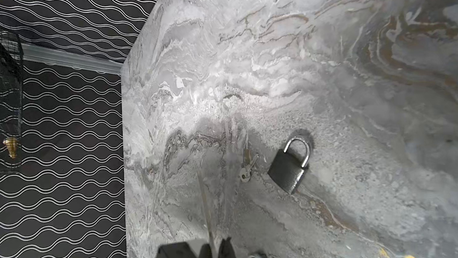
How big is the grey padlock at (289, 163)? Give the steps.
Real span ≈ 4.8 cm
Opposite edges: (278, 185), (304, 139)
Apparent span = sqrt((304 - 278)^2 + (185 - 139)^2) = 53 px
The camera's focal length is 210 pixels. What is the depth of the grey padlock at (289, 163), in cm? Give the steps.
Distance from the camera = focal length * real span / apparent span = 210 * 4.8 / 53 = 19.0 cm
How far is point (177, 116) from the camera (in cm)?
40.6
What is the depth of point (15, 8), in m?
0.539
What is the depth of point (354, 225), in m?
0.160
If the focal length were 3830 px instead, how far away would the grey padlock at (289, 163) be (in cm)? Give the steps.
Distance from the camera = focal length * real span / apparent span = 3830 * 4.8 / 53 = 346.9 cm
